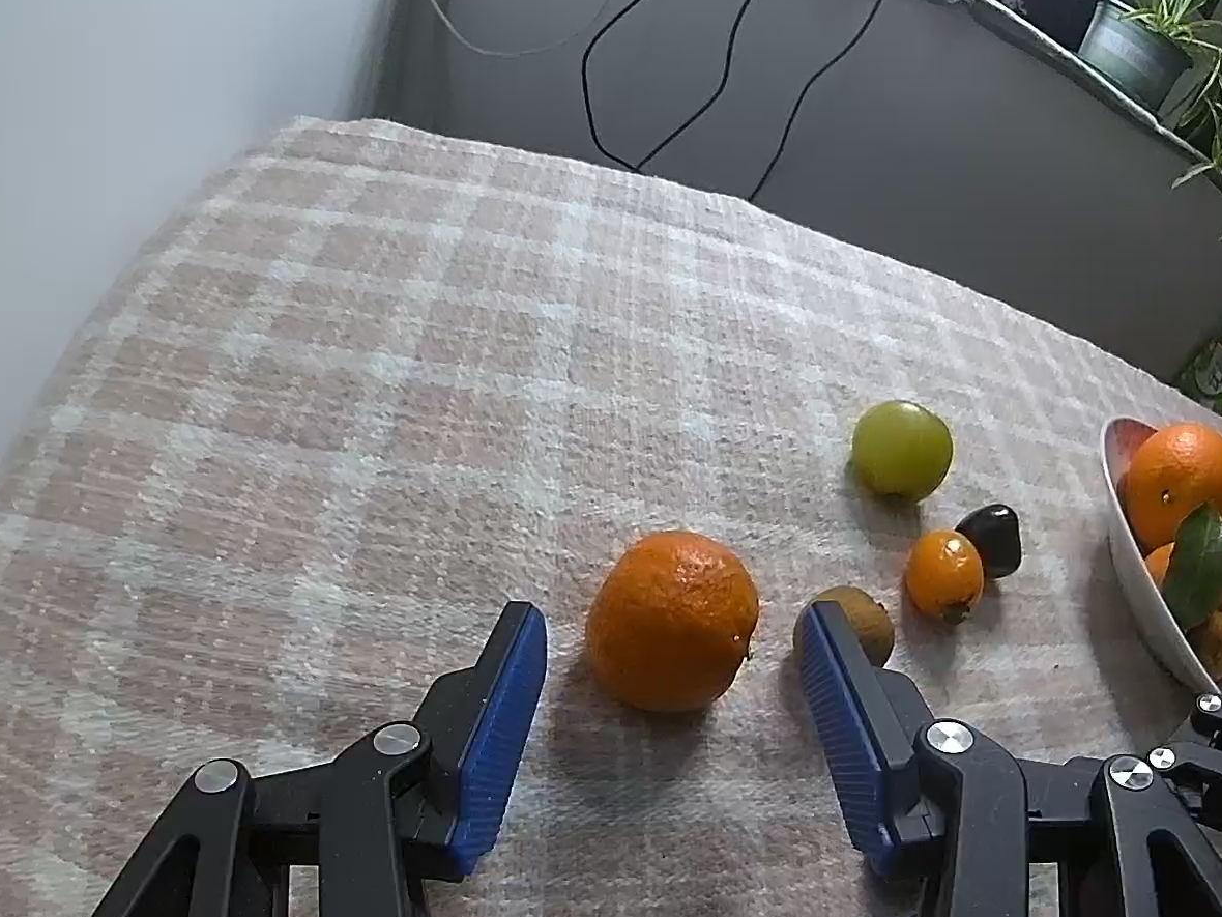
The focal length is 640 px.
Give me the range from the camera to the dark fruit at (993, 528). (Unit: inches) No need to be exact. 7
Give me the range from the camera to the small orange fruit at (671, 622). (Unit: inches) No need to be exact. 5
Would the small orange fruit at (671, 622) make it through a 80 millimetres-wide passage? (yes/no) yes
